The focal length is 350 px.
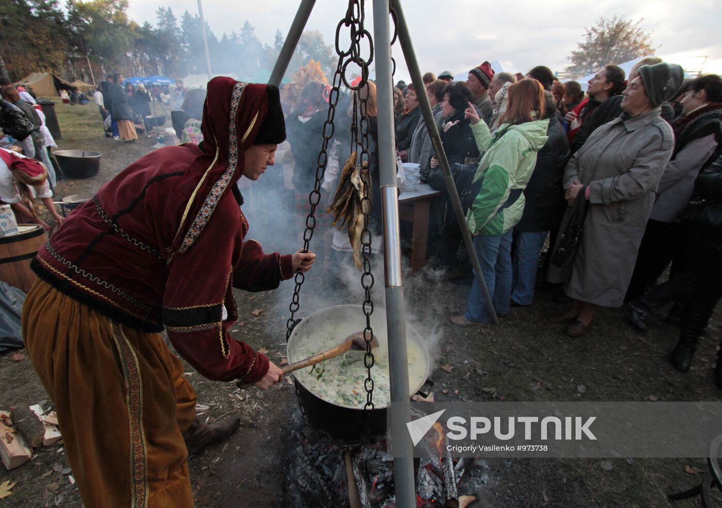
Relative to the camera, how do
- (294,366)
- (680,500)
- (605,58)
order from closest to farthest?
(294,366), (680,500), (605,58)

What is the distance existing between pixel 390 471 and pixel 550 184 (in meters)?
3.31

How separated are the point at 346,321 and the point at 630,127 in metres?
3.09

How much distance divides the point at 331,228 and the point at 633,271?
139 inches

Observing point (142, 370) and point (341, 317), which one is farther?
point (341, 317)

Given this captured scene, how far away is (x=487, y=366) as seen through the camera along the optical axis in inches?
135

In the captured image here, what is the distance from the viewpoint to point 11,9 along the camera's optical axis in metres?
28.5

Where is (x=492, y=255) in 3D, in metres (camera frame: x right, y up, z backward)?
(1.43, -0.02, -3.78)

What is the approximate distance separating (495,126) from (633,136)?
133 cm

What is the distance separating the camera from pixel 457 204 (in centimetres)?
293

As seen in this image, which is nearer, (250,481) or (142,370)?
(142,370)

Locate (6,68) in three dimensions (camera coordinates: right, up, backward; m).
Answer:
(-27.10, 14.19, -26.58)

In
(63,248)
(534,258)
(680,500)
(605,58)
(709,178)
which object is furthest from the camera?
(605,58)

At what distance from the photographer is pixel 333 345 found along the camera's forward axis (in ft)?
8.55

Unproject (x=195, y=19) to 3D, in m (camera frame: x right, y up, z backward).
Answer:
(-23.22, 32.93, -48.78)

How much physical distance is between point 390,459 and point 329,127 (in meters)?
3.47

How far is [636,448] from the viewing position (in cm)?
264

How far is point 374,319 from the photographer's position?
8.96ft

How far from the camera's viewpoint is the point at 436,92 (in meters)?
5.10

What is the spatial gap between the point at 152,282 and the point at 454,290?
3867mm

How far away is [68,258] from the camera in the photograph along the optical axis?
4.73ft

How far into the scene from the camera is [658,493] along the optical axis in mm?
2322

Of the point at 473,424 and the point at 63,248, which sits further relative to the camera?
the point at 473,424
